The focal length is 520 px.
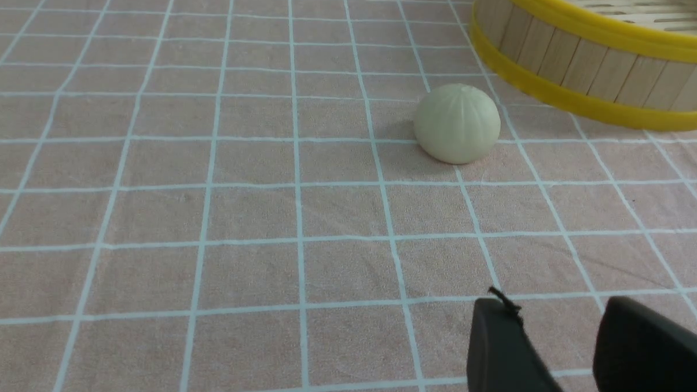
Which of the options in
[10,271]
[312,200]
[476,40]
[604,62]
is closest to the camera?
[10,271]

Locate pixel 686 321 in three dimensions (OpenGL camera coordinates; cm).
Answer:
(16.2, -6.0, -24.9)

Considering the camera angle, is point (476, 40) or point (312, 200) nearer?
point (312, 200)

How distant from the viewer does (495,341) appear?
3.77 inches

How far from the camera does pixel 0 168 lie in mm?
282

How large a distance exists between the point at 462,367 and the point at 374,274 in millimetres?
59

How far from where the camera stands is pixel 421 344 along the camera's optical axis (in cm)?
22.8

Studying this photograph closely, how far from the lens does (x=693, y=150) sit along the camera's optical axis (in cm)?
34.5

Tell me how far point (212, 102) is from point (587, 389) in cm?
26.5

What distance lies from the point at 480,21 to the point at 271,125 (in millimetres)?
200

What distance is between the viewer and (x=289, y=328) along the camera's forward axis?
0.751 feet

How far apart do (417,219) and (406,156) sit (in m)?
0.052

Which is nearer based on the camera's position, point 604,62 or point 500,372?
point 500,372

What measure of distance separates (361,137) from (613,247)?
0.511 ft

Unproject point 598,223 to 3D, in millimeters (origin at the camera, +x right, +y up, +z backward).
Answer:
(139, -15, -291)

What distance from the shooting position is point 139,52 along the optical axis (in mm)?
373

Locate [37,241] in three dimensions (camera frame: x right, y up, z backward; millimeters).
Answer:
(-147, -22, -251)

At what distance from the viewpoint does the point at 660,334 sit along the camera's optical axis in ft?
0.322

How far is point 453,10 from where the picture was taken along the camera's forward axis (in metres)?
0.465

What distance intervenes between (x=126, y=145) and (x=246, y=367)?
6.27 inches

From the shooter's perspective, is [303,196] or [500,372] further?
[303,196]

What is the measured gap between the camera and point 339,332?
22.9 cm

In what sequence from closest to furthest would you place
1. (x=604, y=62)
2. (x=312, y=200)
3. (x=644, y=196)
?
(x=312, y=200), (x=644, y=196), (x=604, y=62)
